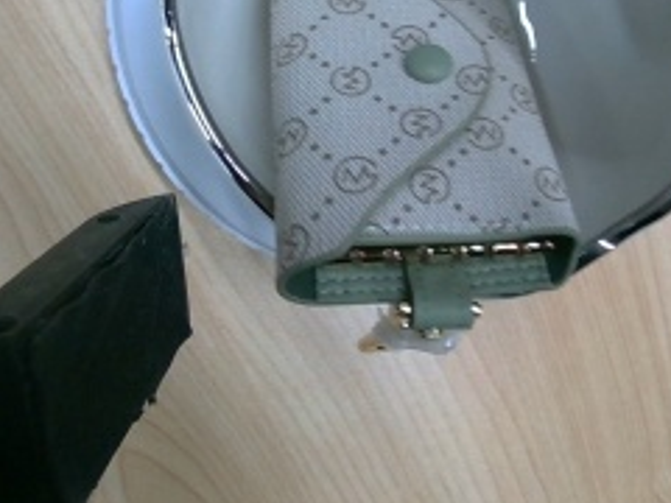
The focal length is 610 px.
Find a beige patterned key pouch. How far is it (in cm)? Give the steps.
Location: (415, 127)
Opposite edges: (275, 125), (541, 119)
Apparent size = √((541 - 275)² + (125 - 119)²) = 266 px
Real size ≈ 5.9 cm
Distance from the camera = focal length × real size / apparent size = 610 × 5.9 / 266 = 13.5 cm
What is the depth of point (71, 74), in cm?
17.8
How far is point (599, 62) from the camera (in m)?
0.162
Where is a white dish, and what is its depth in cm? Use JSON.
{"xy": [650, 29], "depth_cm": 14.8}
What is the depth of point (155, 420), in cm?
19.7
